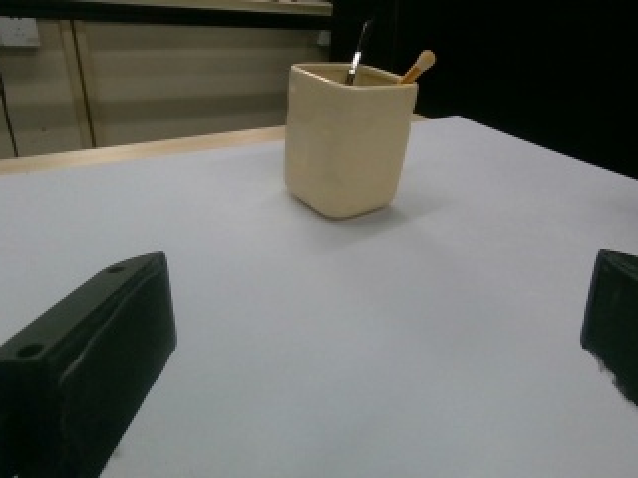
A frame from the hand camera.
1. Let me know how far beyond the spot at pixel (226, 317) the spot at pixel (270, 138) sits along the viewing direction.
12.8 inches.
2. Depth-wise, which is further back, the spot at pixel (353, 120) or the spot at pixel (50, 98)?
The spot at pixel (50, 98).
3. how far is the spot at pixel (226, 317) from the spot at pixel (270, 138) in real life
14.6 inches.
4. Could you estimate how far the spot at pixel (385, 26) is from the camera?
55.7 inches.
